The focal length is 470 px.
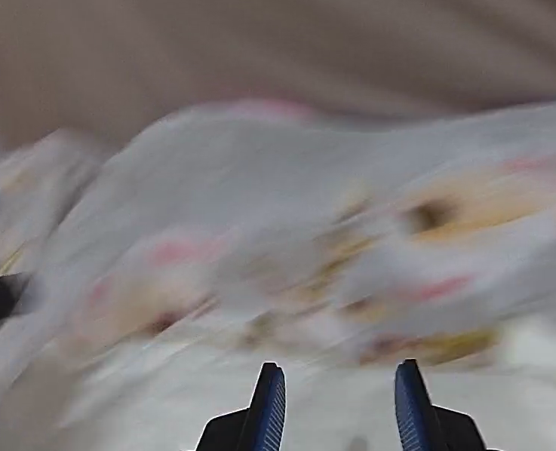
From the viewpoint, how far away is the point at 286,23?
46.5 centimetres

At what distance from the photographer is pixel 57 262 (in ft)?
1.886

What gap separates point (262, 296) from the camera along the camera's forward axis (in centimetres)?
38.6

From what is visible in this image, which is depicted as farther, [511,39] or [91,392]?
[511,39]

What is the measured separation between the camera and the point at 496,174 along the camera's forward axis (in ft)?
1.134

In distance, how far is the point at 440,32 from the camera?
0.398 meters

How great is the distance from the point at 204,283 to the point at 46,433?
0.200m

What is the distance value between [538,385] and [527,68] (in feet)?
1.016

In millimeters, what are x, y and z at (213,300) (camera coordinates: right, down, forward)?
(-59, 66, 410)

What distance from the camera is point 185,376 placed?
0.976 ft

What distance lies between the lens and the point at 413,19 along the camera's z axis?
39.8 centimetres

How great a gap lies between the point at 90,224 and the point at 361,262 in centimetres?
39.7

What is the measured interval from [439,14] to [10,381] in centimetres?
57.6

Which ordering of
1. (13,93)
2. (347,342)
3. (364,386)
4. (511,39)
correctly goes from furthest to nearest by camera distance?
(13,93), (511,39), (347,342), (364,386)

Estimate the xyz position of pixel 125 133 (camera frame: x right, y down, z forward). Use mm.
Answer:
(-243, -146, 702)

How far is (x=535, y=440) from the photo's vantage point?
7.64 inches

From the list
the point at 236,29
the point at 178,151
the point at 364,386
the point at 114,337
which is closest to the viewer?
the point at 364,386

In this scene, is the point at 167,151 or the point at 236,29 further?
the point at 167,151

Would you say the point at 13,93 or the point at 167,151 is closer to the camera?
the point at 167,151

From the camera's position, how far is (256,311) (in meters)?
0.377

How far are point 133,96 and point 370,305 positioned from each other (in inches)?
19.31

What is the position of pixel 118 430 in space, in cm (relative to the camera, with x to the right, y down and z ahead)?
(-11.0, 13.2, 27.6)

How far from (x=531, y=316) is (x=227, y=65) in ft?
1.453
